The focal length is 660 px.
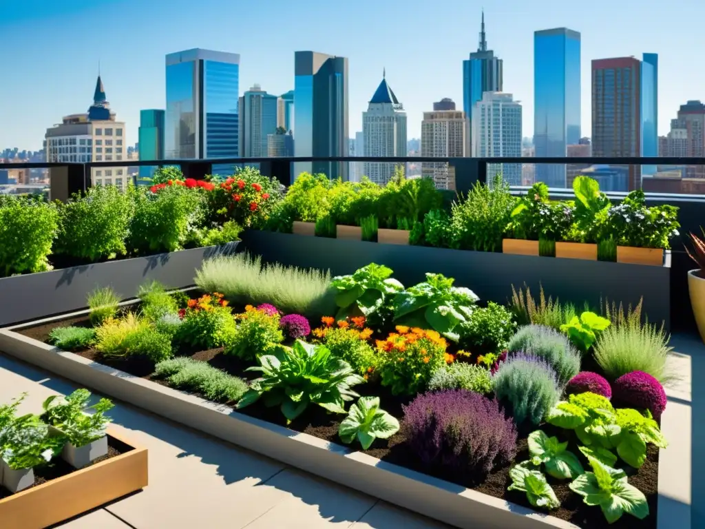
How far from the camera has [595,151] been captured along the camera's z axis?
85.0 ft

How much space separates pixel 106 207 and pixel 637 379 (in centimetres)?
447

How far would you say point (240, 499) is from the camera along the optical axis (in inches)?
106

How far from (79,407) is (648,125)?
79.5 feet

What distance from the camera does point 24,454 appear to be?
2.45 m

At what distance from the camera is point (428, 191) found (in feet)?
20.6

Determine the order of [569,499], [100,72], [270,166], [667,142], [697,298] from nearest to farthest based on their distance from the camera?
1. [569,499]
2. [697,298]
3. [270,166]
4. [667,142]
5. [100,72]

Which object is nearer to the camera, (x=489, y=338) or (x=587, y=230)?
(x=489, y=338)

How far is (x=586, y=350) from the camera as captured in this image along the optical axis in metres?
3.96

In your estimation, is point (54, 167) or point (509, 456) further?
point (54, 167)

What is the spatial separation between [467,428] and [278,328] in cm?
208

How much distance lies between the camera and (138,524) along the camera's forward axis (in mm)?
2494

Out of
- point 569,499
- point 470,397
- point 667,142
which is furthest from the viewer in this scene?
point 667,142

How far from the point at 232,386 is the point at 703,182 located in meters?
4.81

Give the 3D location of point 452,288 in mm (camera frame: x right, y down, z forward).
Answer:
(686, 163, 4496)

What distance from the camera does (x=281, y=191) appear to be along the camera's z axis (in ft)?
26.3

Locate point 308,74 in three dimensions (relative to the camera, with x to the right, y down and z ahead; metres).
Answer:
(-2.36, -10.11, 34.88)

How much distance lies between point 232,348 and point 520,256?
2457 mm

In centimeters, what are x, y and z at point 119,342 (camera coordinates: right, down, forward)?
(-147, 49, 416)

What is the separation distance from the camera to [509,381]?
317cm

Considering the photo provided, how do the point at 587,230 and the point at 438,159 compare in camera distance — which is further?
the point at 438,159

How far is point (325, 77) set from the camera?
35750 millimetres

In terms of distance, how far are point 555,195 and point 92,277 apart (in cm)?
450
